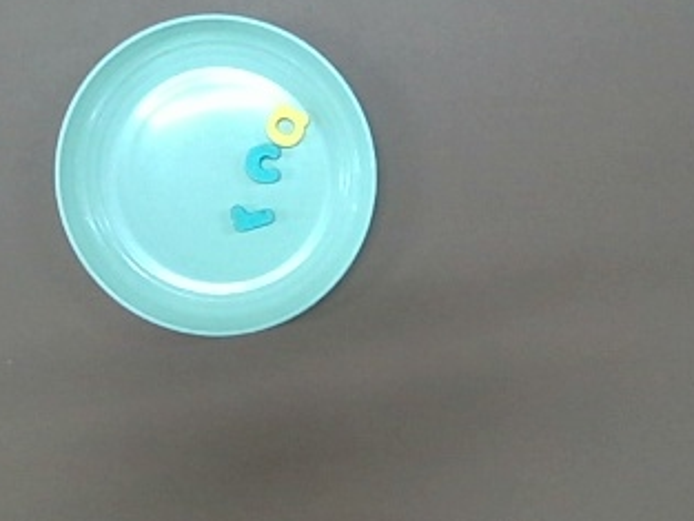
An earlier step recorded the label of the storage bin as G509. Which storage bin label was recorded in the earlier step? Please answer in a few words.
Bin label G509
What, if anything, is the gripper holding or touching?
No gripper is visible, and nothing appears to be held.
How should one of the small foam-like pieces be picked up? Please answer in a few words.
Pinch it gently by its edges.
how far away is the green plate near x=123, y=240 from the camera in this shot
54.2 centimeters
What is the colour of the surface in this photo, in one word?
Grey
